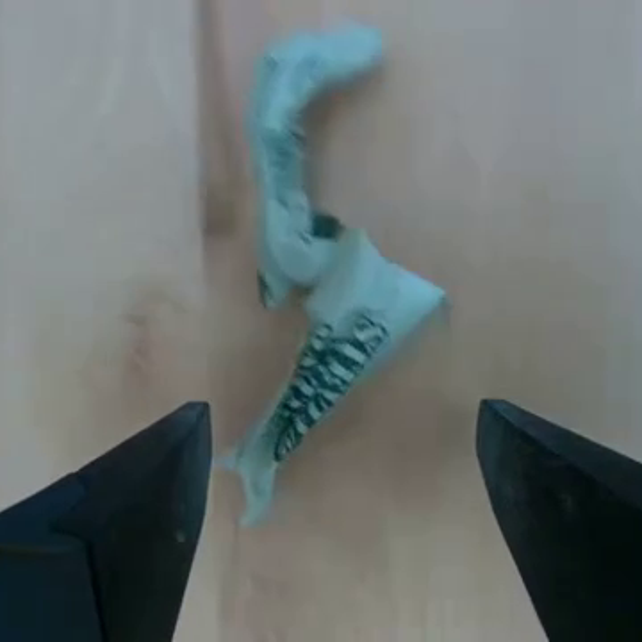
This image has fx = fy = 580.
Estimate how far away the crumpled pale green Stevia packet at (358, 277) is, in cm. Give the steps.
Physical size: about 3.4 cm
Opposite edges: (258, 271), (431, 282)
Apparent size = sqrt((431 - 258)^2 + (282 - 271)^2) = 173 px
Depth = focal length * physical size / apparent size = 580 * 3.4 / 173 = 11.4 cm
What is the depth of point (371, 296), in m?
0.11
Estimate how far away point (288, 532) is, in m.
0.12
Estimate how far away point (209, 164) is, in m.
0.12
